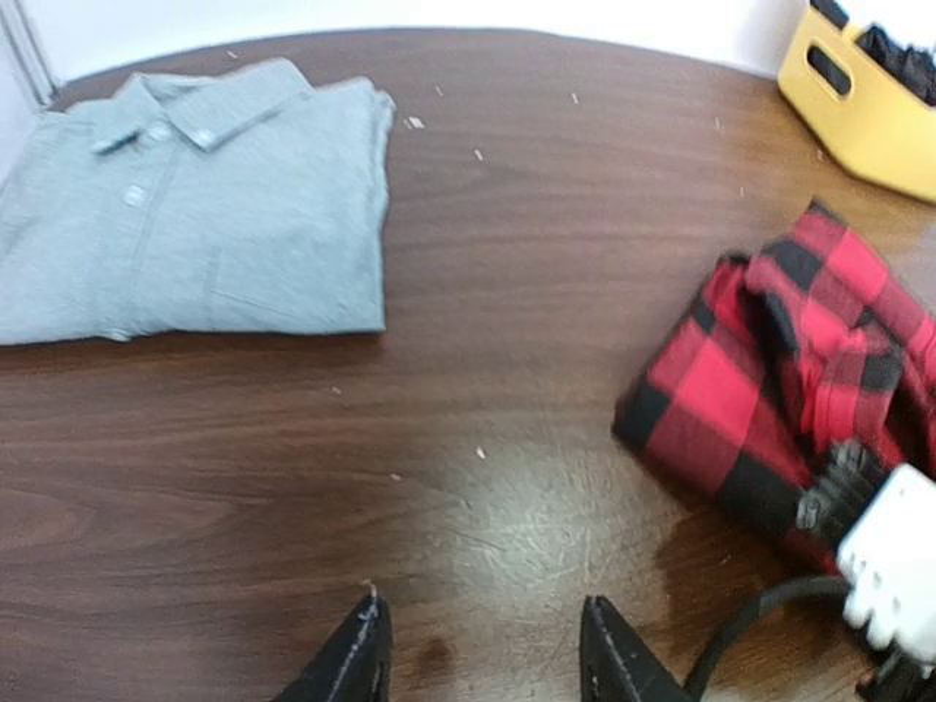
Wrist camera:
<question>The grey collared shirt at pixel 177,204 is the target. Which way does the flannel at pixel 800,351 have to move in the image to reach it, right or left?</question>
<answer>left</answer>
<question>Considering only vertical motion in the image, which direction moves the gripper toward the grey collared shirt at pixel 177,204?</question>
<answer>up</answer>
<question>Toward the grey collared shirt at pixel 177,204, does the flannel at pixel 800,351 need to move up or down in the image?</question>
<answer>up</answer>
